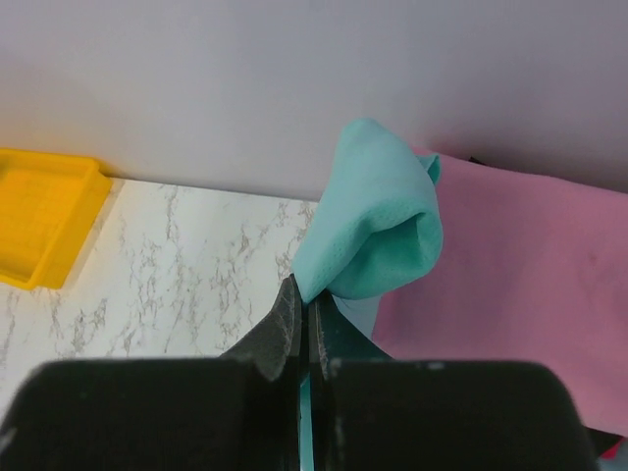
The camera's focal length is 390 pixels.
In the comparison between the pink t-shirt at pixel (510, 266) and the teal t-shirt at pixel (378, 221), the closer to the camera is the teal t-shirt.
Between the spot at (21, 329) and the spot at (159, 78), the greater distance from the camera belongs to the spot at (21, 329).
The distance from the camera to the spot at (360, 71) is 0.324 meters.
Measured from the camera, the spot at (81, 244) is 0.694 meters away.
